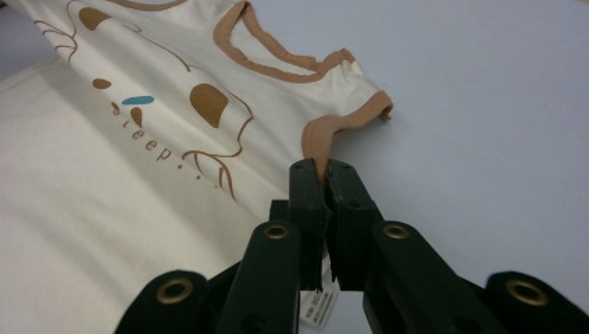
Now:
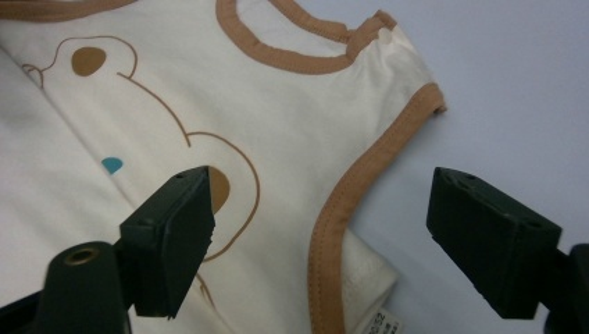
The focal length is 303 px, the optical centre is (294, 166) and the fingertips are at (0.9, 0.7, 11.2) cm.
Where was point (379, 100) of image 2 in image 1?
[345, 99]
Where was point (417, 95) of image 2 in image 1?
[373, 97]
